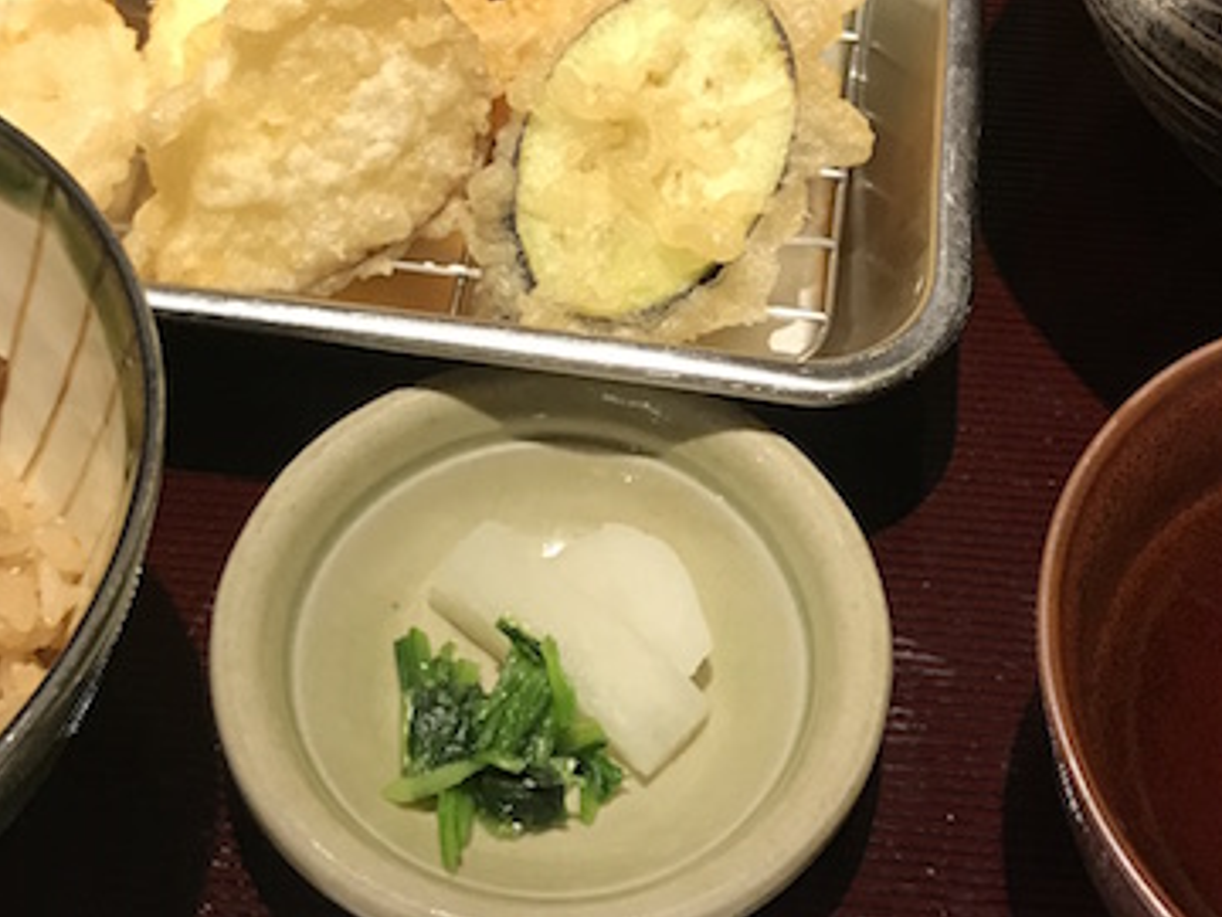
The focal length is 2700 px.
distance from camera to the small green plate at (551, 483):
35.5 cm
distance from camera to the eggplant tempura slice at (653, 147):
37.7 cm
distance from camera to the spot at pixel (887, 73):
41.4 cm
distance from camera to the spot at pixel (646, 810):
33.0 cm
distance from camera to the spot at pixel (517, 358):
34.9 cm
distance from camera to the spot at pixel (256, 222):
37.0 cm
